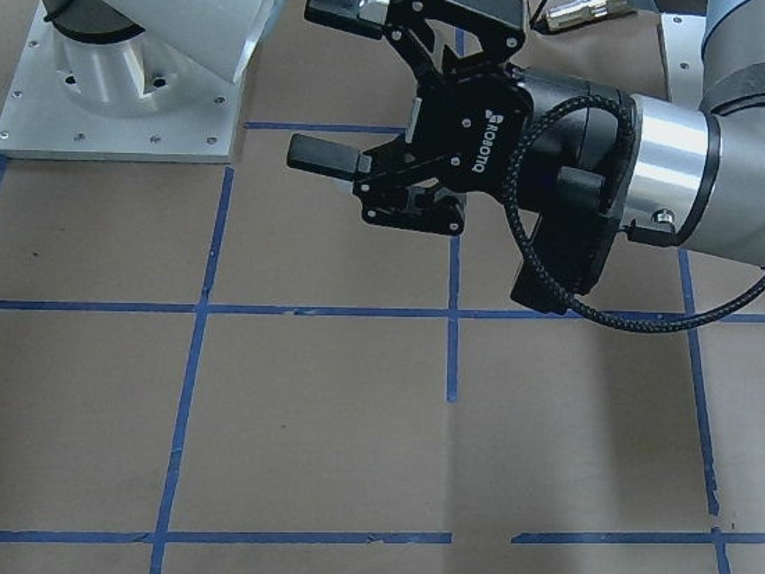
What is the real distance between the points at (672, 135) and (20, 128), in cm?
83.0
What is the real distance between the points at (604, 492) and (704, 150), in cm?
42.4
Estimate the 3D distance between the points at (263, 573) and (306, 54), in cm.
64.2
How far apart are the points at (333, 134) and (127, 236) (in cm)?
25.0
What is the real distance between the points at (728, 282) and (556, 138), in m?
0.540
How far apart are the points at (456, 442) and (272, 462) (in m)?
0.167
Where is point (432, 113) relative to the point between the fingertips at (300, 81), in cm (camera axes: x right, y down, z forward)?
6.9, 1.6, 0.1
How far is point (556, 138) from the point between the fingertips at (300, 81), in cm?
13.7
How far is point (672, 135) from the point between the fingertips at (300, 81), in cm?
19.7
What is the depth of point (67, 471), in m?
0.866
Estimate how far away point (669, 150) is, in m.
0.509
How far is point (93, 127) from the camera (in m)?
1.048
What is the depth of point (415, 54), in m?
0.476
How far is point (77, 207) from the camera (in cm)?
101.4
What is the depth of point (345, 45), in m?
1.152
